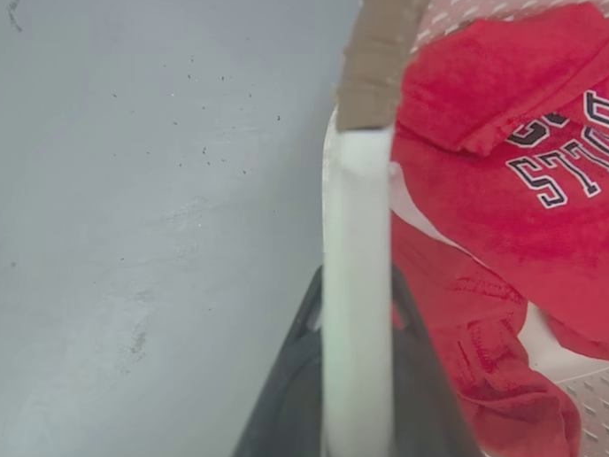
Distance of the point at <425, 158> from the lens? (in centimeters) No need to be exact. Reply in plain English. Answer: The camera sees the point at <425, 158> at a depth of 19 cm.
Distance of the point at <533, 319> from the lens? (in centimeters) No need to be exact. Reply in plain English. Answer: The camera sees the point at <533, 319> at a depth of 24 cm.
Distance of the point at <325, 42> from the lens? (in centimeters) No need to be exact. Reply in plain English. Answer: The camera sees the point at <325, 42> at a depth of 24 cm.
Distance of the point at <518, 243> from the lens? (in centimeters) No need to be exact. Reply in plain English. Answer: The camera sees the point at <518, 243> at a depth of 18 cm.
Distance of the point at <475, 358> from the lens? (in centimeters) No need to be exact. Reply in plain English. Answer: The camera sees the point at <475, 358> at a depth of 22 cm.
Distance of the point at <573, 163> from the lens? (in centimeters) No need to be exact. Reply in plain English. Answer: The camera sees the point at <573, 163> at a depth of 16 cm.
